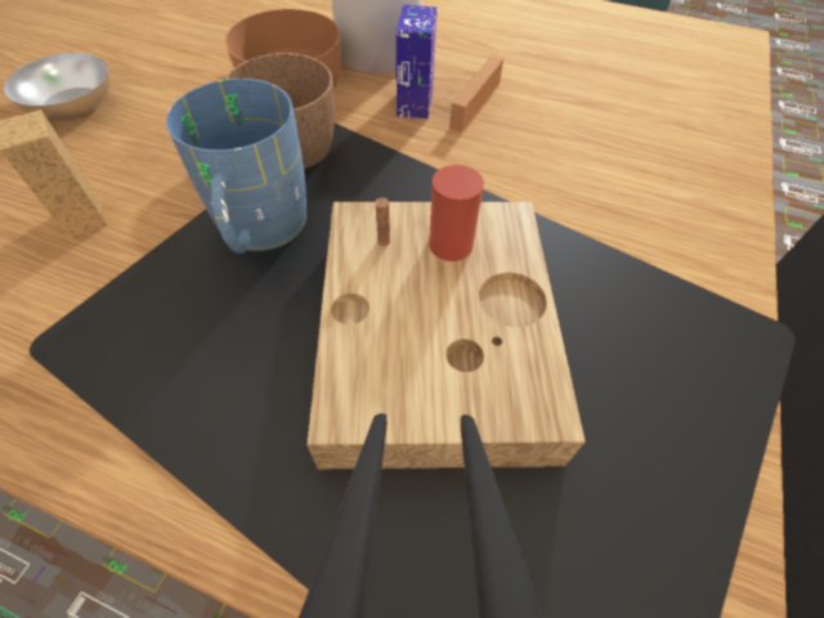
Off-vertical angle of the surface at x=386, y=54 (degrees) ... 1°
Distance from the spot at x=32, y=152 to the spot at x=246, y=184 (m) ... 0.177 meters
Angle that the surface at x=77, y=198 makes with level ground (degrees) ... 90°
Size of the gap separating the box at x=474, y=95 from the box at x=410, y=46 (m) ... 0.029 meters
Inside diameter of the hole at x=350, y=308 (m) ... 0.028 meters
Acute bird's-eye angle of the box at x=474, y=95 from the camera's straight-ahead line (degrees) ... 26°
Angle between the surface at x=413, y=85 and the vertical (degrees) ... 0°
